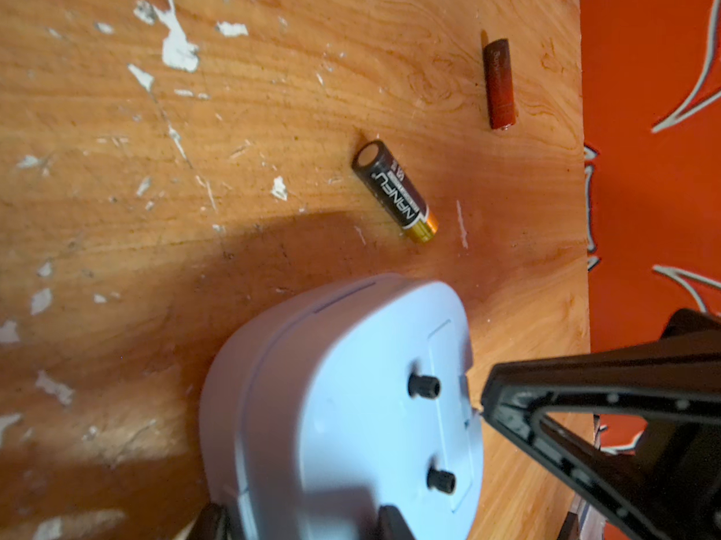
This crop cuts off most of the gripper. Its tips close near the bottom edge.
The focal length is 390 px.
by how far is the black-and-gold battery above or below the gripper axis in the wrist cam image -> up 0.066 metres
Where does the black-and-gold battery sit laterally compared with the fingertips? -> right 0.024 metres
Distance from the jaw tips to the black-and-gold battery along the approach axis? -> around 0.088 metres
